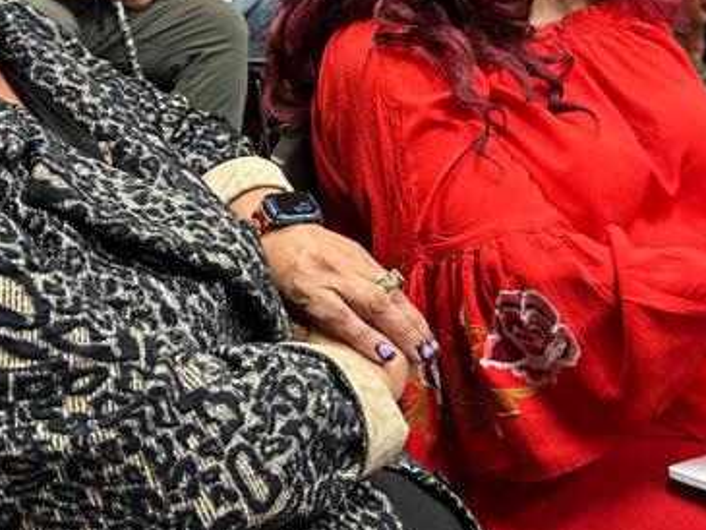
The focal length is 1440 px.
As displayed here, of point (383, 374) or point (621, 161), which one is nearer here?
point (383, 374)

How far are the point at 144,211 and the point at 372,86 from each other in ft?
1.46

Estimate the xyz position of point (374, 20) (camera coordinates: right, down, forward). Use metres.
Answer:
(0.02, -0.26, 1.52)

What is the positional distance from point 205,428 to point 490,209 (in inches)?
21.4

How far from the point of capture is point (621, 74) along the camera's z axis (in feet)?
5.21

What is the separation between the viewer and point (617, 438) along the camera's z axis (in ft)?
4.82

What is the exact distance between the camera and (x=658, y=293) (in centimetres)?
137

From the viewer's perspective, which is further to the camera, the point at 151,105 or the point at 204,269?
the point at 151,105

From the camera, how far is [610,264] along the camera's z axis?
4.55 ft

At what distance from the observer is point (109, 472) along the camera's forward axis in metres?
0.90

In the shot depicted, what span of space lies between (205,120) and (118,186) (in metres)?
0.40

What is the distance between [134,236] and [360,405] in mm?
209

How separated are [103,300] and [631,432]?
689 millimetres

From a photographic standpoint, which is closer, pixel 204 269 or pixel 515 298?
pixel 204 269

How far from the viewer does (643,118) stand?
158 centimetres

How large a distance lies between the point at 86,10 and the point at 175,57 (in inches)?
9.8

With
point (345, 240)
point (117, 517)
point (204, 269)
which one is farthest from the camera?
point (345, 240)

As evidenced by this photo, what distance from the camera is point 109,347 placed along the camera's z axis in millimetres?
930

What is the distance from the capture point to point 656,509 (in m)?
1.44

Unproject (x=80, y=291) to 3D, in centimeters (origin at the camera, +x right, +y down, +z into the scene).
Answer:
(-18, 2, 95)

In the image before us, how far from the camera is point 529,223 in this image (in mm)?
1407

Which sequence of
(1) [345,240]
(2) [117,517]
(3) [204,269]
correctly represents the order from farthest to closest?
1. (1) [345,240]
2. (3) [204,269]
3. (2) [117,517]

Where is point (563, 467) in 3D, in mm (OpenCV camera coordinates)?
(204, 194, 1413)
